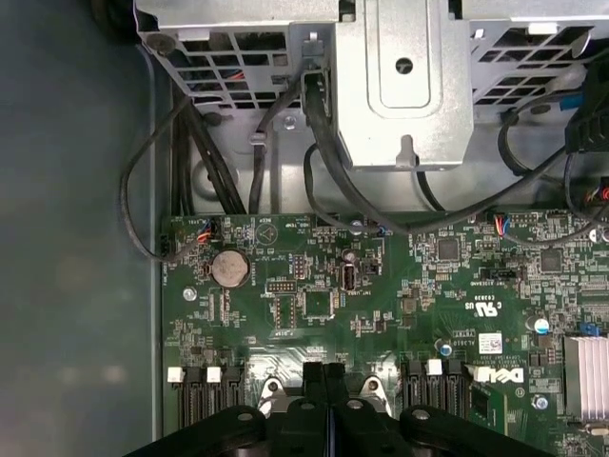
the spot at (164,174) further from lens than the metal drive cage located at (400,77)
Yes.
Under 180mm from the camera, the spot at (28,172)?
Yes.
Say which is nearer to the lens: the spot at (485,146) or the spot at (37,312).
spot at (37,312)
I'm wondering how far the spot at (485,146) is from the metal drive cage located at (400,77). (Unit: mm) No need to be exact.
123
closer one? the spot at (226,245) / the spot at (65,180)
spot at (65,180)
